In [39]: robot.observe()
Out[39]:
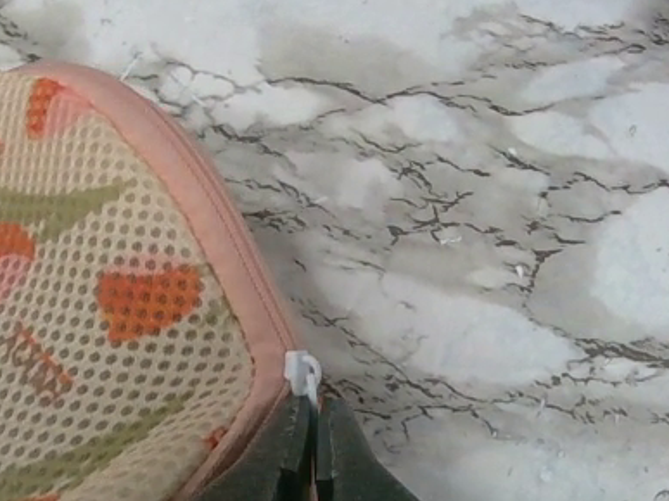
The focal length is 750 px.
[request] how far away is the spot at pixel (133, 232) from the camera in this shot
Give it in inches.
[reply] ~6.3 inches
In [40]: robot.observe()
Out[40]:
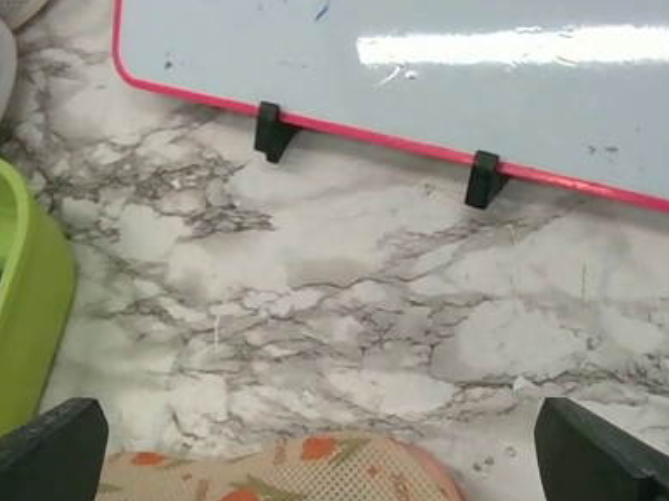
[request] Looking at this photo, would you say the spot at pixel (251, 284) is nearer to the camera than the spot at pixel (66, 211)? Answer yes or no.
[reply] yes
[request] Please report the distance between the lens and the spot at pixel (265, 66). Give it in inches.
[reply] ~19.0 inches
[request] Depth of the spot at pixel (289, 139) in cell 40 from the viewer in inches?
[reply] ~19.5 inches
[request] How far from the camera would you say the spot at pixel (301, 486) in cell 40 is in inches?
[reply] ~14.4 inches
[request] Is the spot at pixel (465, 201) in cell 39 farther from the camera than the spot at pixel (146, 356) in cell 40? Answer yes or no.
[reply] no
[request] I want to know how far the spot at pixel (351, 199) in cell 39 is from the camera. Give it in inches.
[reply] ~8.8 inches
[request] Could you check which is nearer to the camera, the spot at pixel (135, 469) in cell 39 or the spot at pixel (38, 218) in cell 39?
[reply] the spot at pixel (135, 469) in cell 39
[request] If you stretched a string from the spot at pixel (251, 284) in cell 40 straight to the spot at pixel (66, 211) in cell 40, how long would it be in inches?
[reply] ~7.0 inches
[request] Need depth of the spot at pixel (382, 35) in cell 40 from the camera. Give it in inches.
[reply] ~17.3 inches
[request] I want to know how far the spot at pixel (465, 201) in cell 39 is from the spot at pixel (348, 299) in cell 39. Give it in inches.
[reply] ~1.7 inches
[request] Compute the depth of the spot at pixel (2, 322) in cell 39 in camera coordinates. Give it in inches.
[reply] ~6.3 inches
